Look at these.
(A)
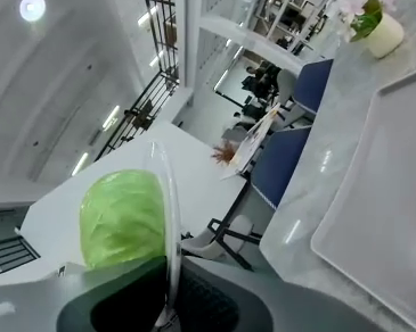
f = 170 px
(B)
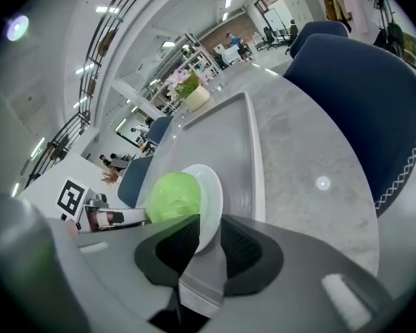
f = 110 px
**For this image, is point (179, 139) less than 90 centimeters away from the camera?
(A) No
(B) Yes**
(B) Yes

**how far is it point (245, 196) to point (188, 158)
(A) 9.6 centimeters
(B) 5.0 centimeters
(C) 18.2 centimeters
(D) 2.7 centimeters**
(C) 18.2 centimeters

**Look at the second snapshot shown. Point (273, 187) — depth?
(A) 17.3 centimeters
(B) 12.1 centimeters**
(B) 12.1 centimeters

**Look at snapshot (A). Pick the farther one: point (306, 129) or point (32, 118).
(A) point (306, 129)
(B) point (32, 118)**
(B) point (32, 118)

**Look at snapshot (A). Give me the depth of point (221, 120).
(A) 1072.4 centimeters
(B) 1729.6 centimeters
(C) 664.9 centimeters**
(C) 664.9 centimeters

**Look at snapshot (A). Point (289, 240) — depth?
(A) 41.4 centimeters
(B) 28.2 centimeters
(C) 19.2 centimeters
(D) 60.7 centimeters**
(A) 41.4 centimeters

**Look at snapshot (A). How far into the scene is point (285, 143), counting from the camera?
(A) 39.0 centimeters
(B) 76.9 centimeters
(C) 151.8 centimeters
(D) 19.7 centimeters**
(B) 76.9 centimeters

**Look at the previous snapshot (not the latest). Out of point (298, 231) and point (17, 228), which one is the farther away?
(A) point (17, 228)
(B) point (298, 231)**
(A) point (17, 228)

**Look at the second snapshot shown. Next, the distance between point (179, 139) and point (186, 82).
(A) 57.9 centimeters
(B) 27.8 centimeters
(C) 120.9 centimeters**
(B) 27.8 centimeters

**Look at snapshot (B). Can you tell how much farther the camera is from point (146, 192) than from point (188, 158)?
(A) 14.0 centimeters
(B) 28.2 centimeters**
(A) 14.0 centimeters

